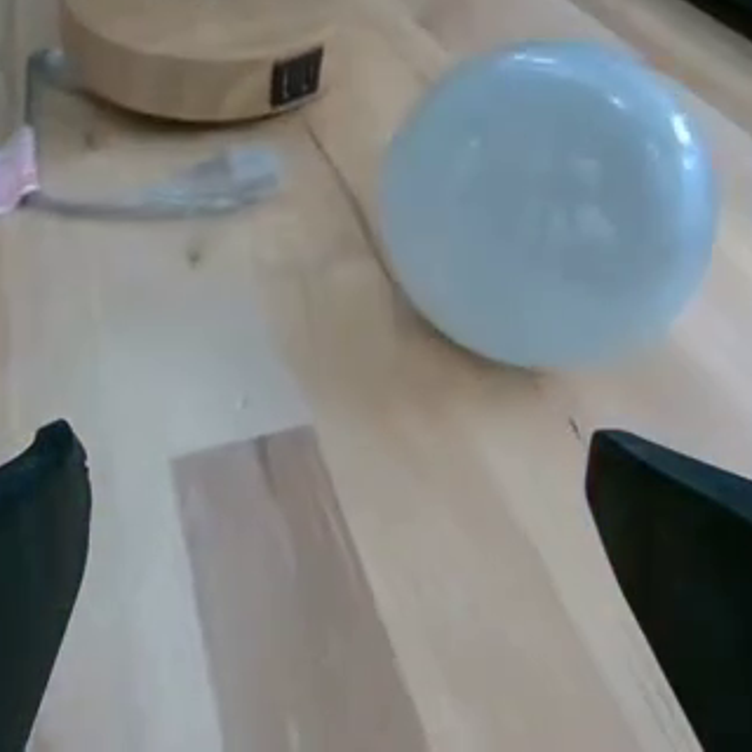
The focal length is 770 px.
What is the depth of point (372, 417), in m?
0.236
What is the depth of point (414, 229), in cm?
22.6
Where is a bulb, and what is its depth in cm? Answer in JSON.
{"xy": [546, 189], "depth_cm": 20.2}
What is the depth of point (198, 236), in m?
0.302
